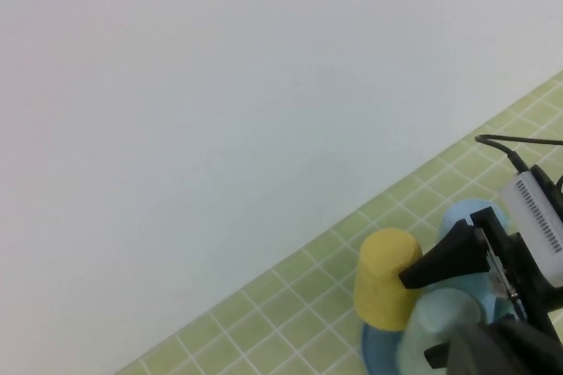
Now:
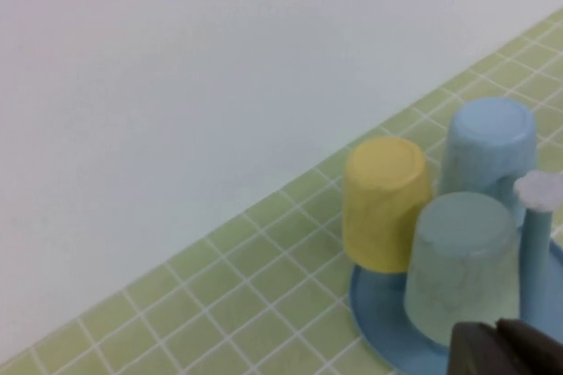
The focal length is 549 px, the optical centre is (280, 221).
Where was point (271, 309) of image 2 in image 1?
[298, 355]
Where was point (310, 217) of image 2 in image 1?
[328, 274]
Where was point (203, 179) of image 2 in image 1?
[241, 247]
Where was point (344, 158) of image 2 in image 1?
[355, 221]
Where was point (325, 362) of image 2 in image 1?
out of view
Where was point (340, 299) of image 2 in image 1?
[353, 348]
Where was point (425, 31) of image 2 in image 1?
[423, 117]
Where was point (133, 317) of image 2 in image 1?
[185, 359]
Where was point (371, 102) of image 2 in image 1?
[378, 175]
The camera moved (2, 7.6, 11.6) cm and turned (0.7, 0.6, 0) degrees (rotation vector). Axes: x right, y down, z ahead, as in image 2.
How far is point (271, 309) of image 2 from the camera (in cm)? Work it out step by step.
Match in image 1: (298, 355)
Lens distortion: small
With the camera's turn undone = (298, 355) rotated by (-0.7, -0.6, 0) degrees = (292, 362)
Parallax in y = 362 - 309 = 53 px
Pixels from centre = 362 - 221 = 141 px
Depth = (focal length × move down - pixels from centre × move ahead) / parallax = (549 × 7.6 - 141 × 11.6) / 53 = (4172.4 - 1635.6) / 53 = 2536.8 / 53 = 47.9 cm
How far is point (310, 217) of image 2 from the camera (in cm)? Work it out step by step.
Match in image 1: (328, 274)
Lens distortion: small
With the camera's turn undone = (328, 274) rotated by (-0.7, -0.6, 0) degrees = (322, 281)
Parallax in y = 281 - 217 = 64 px
Pixels from centre = 281 - 221 = 60 px
Depth = (focal length × move down - pixels from centre × move ahead) / parallax = (549 × 7.6 - 60 × 11.6) / 64 = (4172.4 - 696) / 64 = 3476.4 / 64 = 54.3 cm
